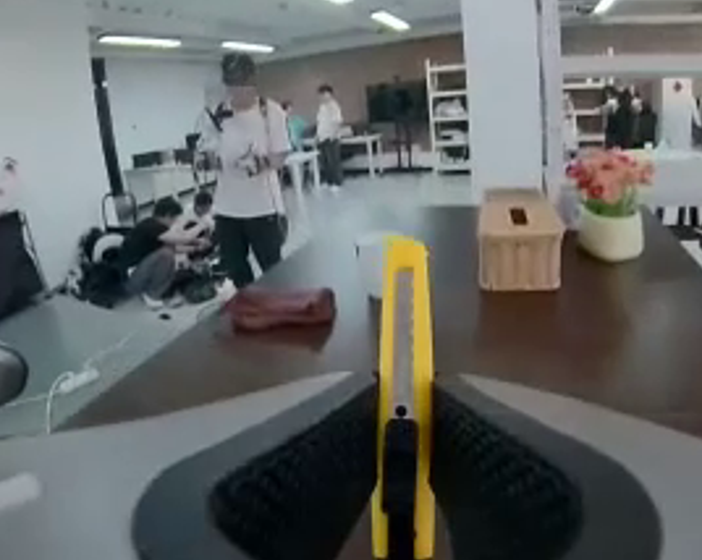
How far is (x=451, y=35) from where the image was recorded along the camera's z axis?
4.355 m

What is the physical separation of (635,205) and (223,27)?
5336mm

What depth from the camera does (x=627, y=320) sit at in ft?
1.458

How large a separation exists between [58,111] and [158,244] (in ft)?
4.982

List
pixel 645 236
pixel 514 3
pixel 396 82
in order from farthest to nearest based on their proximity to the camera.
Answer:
pixel 396 82 > pixel 514 3 > pixel 645 236

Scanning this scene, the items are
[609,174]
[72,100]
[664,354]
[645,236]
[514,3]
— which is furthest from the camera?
[72,100]

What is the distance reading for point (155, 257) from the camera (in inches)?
112.92

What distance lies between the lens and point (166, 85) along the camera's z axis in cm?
488.4

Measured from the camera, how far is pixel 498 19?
2.737ft

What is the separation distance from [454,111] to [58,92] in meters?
4.446

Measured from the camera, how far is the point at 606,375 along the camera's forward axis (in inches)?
14.81

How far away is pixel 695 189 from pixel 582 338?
0.993 meters

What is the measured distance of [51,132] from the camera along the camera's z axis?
2864 millimetres

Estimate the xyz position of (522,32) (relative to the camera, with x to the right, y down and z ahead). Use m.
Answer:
(0.438, -0.634, 0.825)

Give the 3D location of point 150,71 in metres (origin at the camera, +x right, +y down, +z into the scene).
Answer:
(-2.852, -2.698, 4.728)

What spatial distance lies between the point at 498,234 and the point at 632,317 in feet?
0.720

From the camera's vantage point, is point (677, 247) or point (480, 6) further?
point (480, 6)

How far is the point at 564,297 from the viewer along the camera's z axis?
1.732 feet

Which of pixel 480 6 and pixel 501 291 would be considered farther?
pixel 480 6

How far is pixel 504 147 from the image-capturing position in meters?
0.984

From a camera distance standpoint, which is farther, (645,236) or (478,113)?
(478,113)

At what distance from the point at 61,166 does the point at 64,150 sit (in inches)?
5.42

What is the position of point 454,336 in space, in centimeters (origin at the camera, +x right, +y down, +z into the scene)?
(13.1, 7.5, 50.4)
